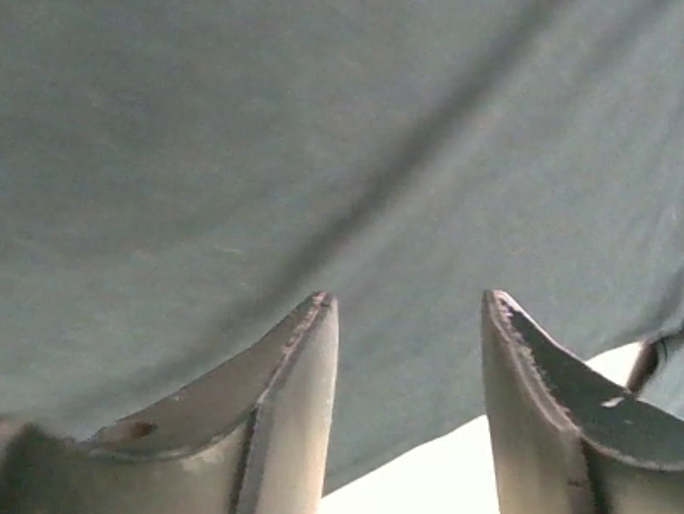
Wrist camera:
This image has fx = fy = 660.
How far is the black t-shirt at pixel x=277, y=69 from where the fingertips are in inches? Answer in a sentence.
From the fingertips, the distance to the black t-shirt at pixel x=277, y=69 comes to 3.3 inches.
